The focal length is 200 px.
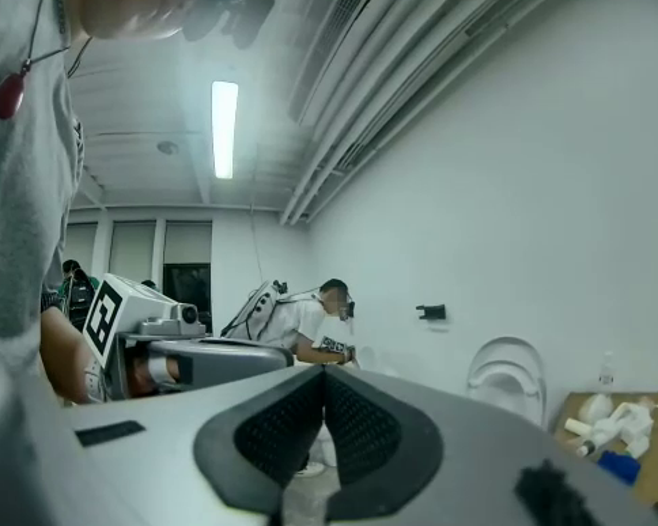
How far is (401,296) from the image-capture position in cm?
154.4

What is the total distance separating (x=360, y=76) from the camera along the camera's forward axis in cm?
108.8

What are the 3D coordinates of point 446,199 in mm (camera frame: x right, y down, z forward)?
(750, -406, 1171)

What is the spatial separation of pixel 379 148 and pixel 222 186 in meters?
2.105

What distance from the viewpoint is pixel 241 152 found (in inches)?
78.72

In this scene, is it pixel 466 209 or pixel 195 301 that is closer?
pixel 466 209

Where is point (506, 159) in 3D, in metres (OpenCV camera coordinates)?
(0.932, -0.540, 0.805)

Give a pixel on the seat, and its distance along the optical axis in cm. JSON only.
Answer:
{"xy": [505, 343], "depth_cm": 66.7}

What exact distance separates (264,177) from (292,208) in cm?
56.9

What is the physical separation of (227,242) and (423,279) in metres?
2.666

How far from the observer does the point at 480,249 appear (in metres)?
0.984

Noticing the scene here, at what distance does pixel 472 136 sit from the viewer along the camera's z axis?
0.958 m

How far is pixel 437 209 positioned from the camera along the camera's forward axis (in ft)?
4.076

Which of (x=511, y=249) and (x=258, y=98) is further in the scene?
(x=258, y=98)

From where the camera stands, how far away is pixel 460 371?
1049 millimetres

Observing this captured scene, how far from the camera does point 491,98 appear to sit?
2.616 feet

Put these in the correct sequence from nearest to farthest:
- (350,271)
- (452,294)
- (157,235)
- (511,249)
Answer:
(511,249)
(452,294)
(350,271)
(157,235)

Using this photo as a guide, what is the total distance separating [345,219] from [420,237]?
3.580 feet
